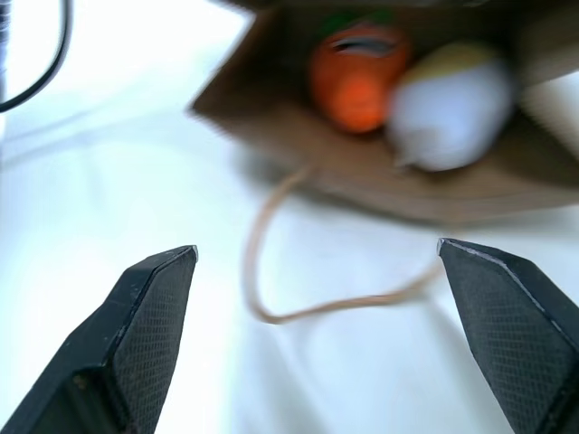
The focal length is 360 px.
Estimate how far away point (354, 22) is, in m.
0.208
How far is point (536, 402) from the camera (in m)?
0.064
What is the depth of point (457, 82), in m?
0.178
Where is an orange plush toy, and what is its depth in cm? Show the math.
Position in the image: (358, 63)
Edge pixels: (313, 55), (395, 84)
Span in the image = √((395 - 313)² + (84 - 55)²) = 87 px
True span ≈ 5.1 cm
Depth = focal length · true span / span in the image = 360 · 5.1 / 87 = 21.1 cm
